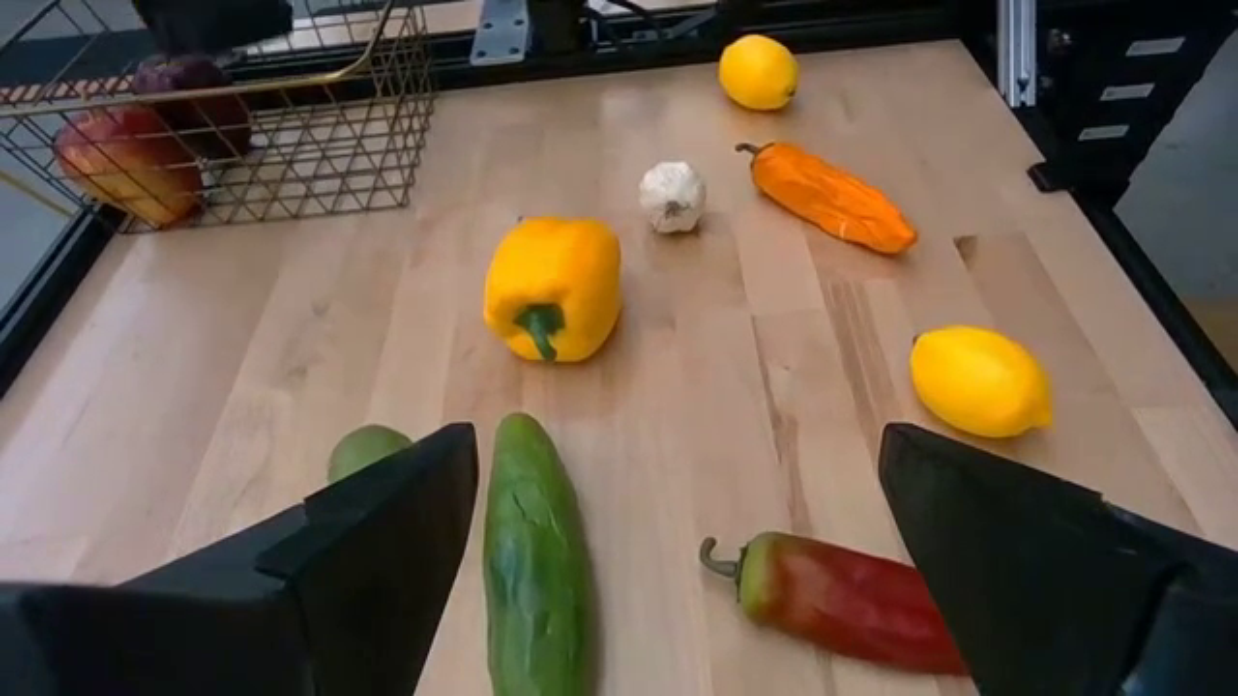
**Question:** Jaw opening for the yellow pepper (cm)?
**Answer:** 7.5

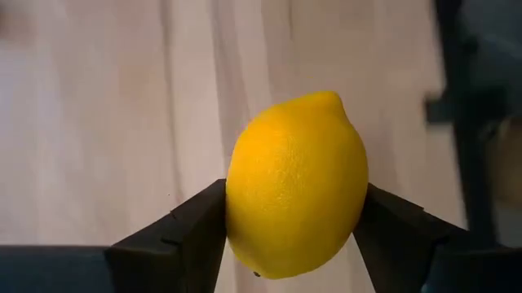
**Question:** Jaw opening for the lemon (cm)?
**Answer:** 4.6

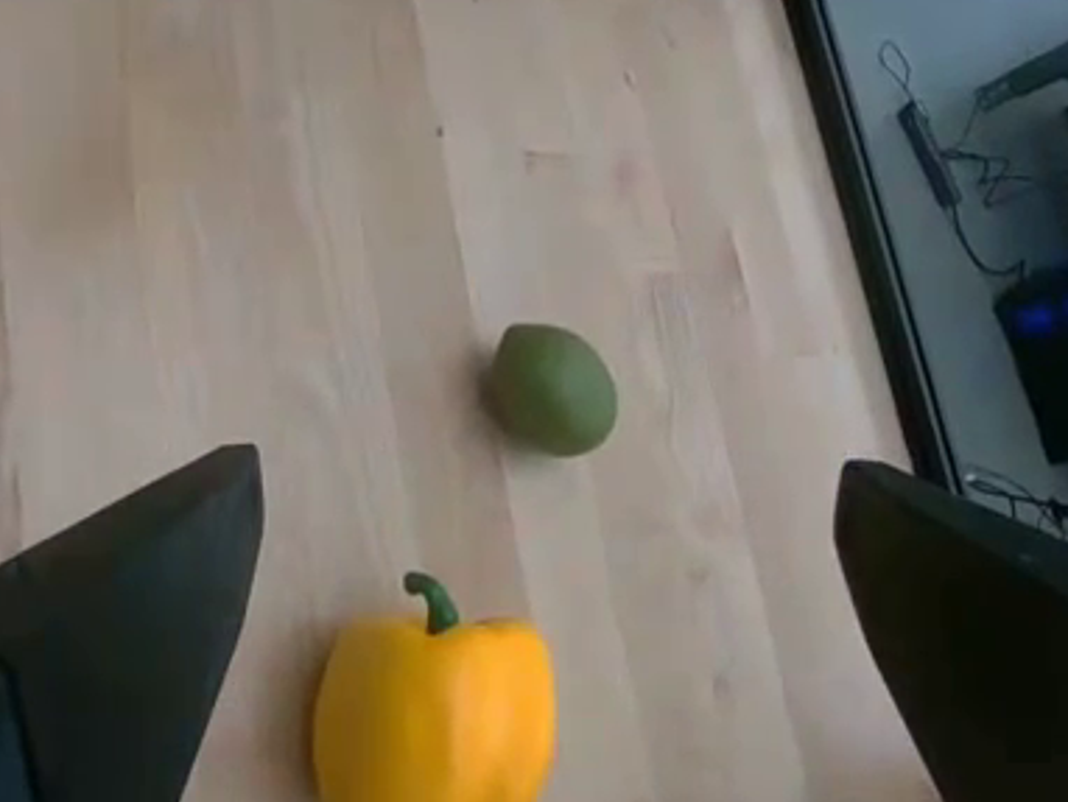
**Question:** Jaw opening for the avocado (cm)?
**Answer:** 5.8

